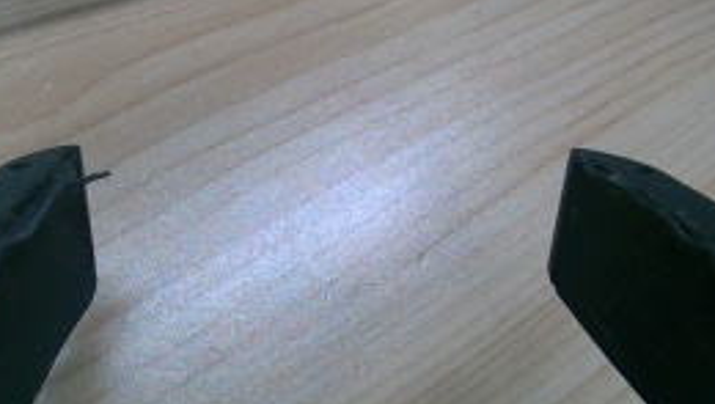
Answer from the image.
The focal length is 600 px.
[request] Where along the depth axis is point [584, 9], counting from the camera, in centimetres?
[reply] 19
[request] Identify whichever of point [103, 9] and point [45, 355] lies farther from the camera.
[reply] point [103, 9]
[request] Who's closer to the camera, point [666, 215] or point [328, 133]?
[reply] point [666, 215]
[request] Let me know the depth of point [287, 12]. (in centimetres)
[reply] 16
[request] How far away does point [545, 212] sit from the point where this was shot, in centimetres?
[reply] 15
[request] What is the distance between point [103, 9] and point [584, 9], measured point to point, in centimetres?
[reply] 14
